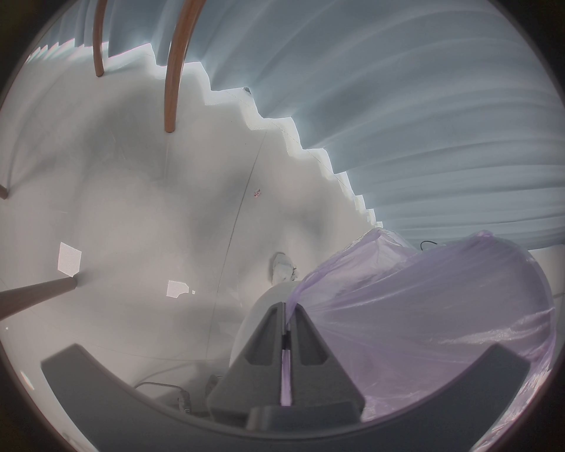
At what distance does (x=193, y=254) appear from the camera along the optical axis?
1.087ft

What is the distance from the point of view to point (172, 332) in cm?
26.6

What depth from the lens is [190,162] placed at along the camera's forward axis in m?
0.341

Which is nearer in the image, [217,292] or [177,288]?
[177,288]

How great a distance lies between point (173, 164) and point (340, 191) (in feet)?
2.449

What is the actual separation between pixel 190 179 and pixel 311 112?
1.535 ft

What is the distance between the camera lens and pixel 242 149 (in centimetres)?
43.9

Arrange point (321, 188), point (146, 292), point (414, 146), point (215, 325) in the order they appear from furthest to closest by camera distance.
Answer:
point (321, 188) > point (414, 146) > point (215, 325) > point (146, 292)

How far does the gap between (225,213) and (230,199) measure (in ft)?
0.145

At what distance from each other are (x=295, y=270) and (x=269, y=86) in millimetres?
612

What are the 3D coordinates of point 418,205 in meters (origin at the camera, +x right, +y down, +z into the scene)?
(0.818, -0.124, 0.721)

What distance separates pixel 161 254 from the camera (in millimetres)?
285

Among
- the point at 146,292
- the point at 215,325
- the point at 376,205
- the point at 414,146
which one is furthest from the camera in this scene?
the point at 376,205

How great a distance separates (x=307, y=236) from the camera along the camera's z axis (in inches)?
22.86

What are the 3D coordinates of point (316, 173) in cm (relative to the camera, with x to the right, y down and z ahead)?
(15.4, -23.7, 65.8)

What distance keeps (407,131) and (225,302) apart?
2.644 ft

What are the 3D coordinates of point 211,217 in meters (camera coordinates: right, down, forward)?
(-0.180, -0.022, 0.368)

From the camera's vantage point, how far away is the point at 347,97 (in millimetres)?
361

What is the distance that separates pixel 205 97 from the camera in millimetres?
363

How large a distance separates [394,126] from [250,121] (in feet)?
1.705

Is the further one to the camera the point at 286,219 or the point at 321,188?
the point at 321,188

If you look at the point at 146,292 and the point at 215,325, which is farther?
the point at 215,325

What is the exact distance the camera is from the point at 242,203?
42.6 centimetres
